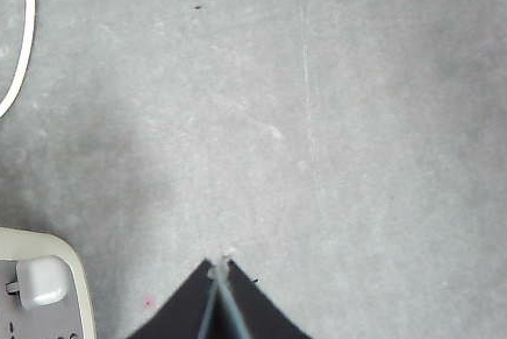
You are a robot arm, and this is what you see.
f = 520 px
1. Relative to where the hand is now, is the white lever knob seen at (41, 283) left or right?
left
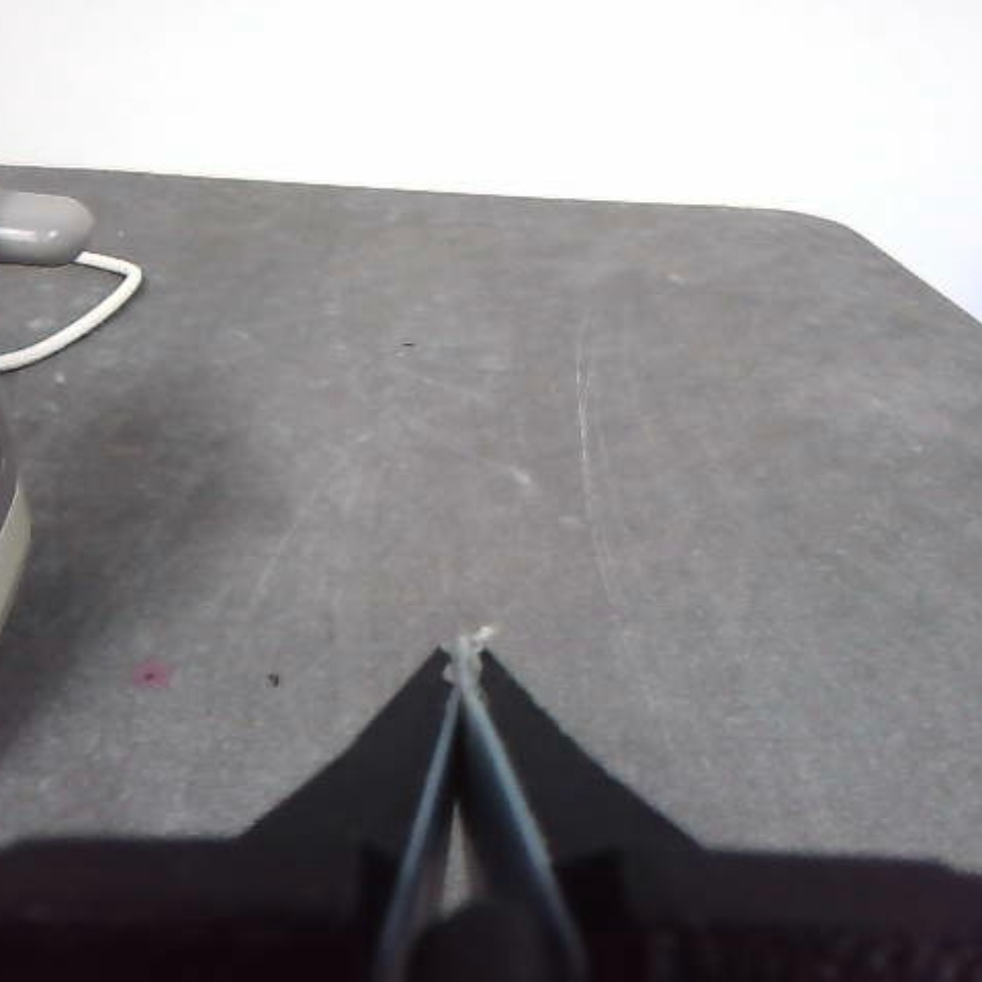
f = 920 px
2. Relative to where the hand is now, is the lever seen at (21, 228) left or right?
left
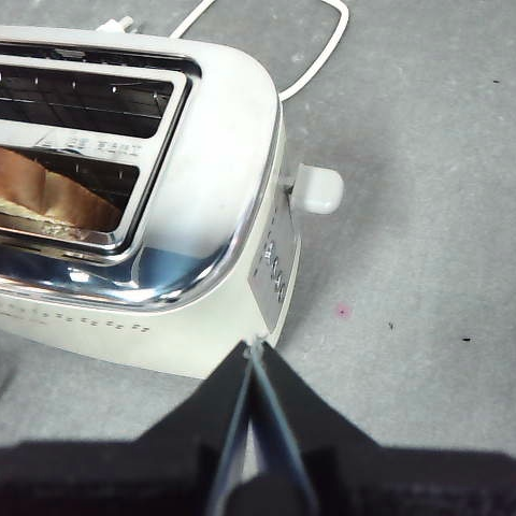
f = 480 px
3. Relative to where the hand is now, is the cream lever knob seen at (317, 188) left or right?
right
